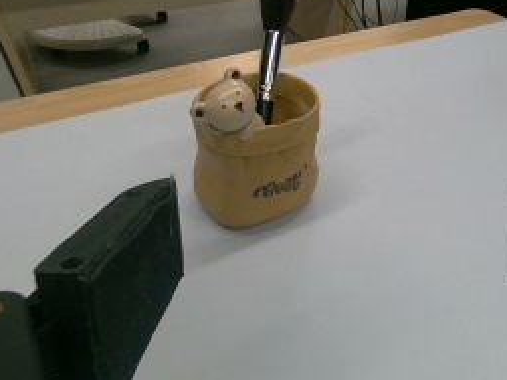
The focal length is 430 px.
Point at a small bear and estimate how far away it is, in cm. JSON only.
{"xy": [224, 111], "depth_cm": 22.3}
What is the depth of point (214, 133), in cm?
24.2
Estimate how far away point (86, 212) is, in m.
0.293
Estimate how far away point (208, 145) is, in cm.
25.4
